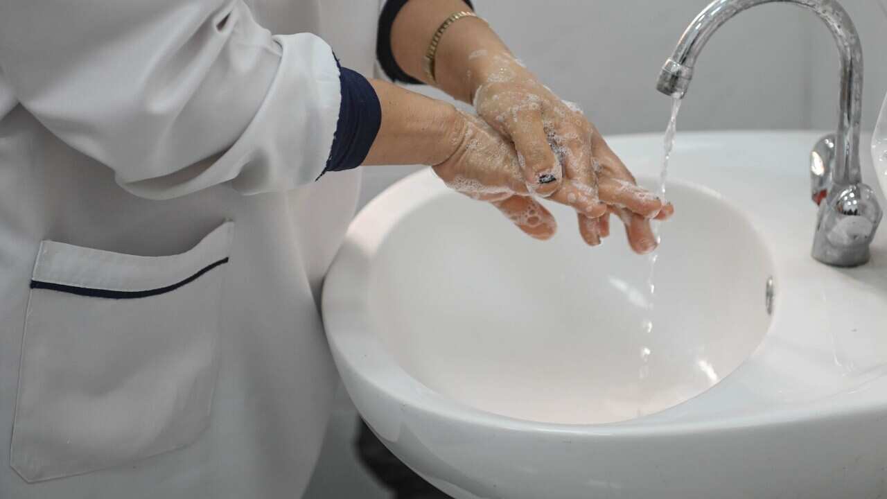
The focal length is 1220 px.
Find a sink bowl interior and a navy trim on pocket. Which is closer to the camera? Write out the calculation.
Sink bowl interior: pixel (570, 307), depth ≈ 125.4 cm
Navy trim on pocket: pixel (122, 293), depth ≈ 89.5 cm
Comparison: 89.5 < 125.4
Closer: navy trim on pocket
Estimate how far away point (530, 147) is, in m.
0.980
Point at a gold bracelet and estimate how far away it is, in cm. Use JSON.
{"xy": [437, 39], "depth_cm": 113.7}
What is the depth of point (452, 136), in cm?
97.5
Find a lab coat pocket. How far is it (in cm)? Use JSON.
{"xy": [116, 355], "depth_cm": 90.8}
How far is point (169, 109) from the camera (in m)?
0.797
